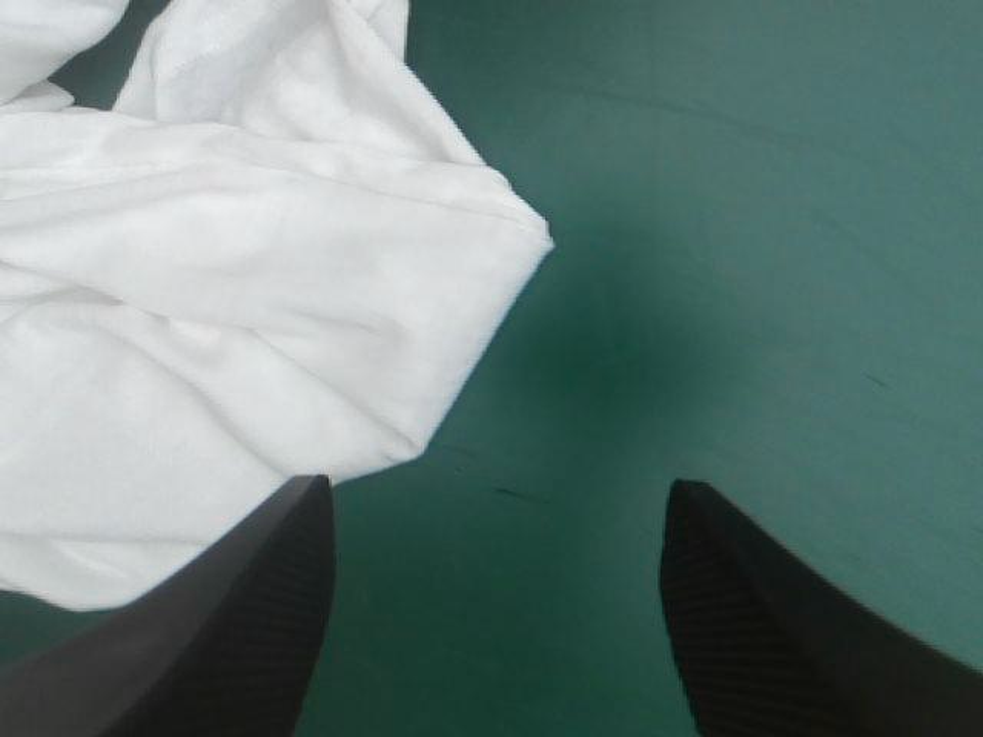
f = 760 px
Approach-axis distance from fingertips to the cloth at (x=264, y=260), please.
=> About 0.11 meters
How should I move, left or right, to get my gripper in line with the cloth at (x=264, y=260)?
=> Left
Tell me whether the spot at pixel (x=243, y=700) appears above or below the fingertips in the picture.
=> Below
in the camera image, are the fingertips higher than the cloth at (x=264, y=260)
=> No
